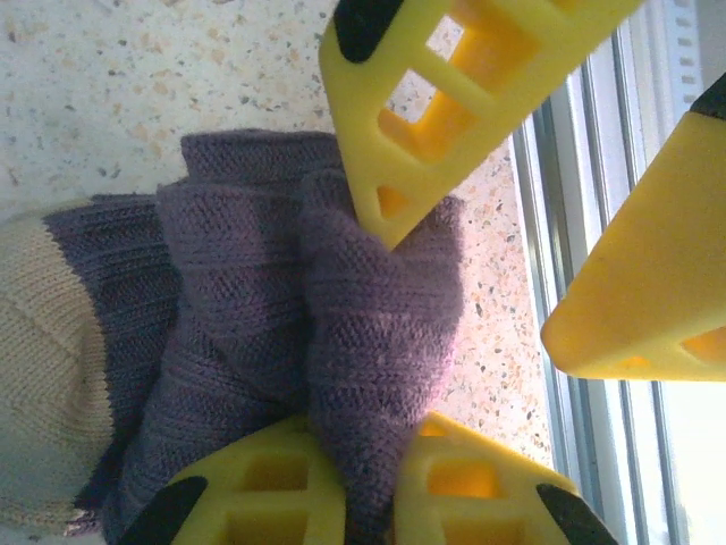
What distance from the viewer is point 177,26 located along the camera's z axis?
4.60 inches

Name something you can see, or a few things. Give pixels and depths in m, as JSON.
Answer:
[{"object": "socks", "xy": [237, 295], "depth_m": 0.074}, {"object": "desk", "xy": [136, 68], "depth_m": 0.112}]

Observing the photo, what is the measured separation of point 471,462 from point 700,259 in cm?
5.4

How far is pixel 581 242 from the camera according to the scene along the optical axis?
0.21 metres

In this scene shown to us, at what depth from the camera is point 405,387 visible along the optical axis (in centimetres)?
6.7

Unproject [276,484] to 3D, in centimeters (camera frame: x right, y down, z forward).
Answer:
(-1.4, 3.4, 7.1)

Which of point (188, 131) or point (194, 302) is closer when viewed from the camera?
point (194, 302)

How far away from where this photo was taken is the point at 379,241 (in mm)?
70

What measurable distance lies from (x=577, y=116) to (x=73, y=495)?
0.769 feet

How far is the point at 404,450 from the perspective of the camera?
2.60 inches

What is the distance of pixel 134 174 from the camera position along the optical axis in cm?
11.1

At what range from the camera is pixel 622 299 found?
0.286 feet

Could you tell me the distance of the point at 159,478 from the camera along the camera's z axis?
0.08 metres

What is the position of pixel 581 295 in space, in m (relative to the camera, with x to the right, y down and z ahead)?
(0.048, 0.005, 0.097)

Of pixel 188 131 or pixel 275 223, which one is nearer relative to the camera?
pixel 275 223

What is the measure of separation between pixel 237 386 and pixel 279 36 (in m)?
0.10

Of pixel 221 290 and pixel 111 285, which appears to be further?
pixel 111 285

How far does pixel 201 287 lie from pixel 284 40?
0.302 ft
